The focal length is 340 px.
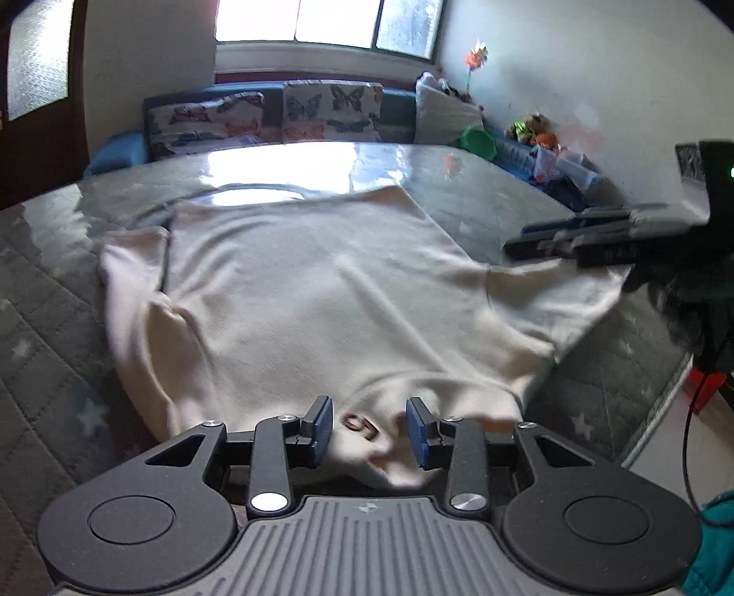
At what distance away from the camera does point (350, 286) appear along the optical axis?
26.8 centimetres

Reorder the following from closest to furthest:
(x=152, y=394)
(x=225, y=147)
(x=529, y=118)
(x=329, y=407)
(x=329, y=407), (x=152, y=394), (x=225, y=147), (x=529, y=118)

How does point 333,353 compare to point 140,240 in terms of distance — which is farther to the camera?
point 140,240

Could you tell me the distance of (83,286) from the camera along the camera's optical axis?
22.9 centimetres

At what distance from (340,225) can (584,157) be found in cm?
208.6

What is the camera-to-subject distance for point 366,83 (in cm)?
166.9

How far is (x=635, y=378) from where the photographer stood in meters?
0.244

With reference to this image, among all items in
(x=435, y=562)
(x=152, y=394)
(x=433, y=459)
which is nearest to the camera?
(x=435, y=562)

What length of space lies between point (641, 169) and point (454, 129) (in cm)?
127.1

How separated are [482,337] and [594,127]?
90.97 inches

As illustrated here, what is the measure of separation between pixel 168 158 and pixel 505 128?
7.690 ft

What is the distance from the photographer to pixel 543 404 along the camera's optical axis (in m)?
0.216

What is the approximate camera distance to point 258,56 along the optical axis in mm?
1805

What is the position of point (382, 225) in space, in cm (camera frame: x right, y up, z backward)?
(1.3, 10.3, -35.6)

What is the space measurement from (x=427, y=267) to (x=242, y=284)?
0.527 ft

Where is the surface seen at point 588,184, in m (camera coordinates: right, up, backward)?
(1.309, 0.819, -1.615)

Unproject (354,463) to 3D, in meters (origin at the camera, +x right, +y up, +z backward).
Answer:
(-0.007, -0.065, -0.146)

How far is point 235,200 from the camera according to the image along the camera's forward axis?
0.382 meters

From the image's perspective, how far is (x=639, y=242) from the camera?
0.147 meters

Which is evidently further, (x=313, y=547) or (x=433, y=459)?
(x=433, y=459)

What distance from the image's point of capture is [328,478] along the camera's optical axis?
0.154 metres

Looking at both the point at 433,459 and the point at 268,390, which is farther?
the point at 268,390

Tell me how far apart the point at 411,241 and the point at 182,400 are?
0.847 ft
